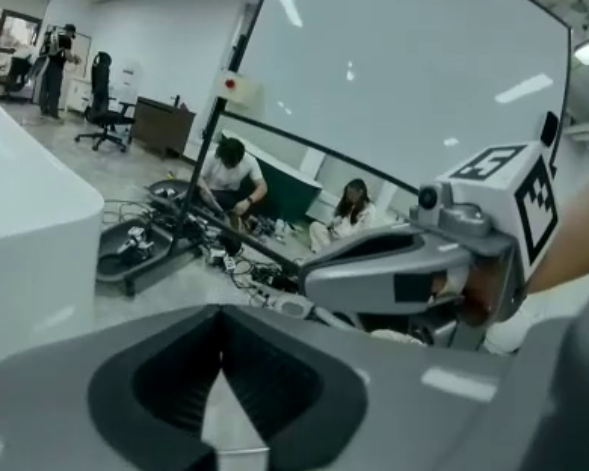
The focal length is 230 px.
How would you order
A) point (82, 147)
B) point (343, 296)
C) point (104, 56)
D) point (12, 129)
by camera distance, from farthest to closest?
point (82, 147), point (104, 56), point (12, 129), point (343, 296)

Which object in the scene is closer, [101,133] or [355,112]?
[355,112]

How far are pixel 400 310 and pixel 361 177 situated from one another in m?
2.863

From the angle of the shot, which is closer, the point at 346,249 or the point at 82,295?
the point at 346,249

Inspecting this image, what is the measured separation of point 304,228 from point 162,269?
1680 millimetres

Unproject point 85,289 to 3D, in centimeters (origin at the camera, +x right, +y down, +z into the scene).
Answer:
(-44.7, 14.2, 36.8)

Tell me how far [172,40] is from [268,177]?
107.81 inches

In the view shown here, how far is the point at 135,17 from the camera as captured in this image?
207.9 cm

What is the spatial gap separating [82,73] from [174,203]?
4496 millimetres

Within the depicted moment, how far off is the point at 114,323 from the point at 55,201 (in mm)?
597

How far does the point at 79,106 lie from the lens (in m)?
2.444

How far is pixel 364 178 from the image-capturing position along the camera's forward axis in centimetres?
275.4

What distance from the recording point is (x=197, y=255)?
1.244 m

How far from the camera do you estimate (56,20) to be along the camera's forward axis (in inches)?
58.38

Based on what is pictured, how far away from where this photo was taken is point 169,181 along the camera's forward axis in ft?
5.487

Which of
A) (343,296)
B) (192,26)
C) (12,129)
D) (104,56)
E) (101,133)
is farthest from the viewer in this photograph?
(192,26)

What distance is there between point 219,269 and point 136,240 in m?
0.495

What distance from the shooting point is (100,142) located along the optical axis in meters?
1.807

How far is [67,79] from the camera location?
226.2 centimetres

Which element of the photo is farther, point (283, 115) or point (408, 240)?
point (283, 115)

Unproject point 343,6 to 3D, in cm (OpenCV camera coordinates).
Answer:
(22.0, -71.5, 55.0)

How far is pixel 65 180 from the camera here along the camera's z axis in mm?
323

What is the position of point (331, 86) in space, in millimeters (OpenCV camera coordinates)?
(142, -458, 650)
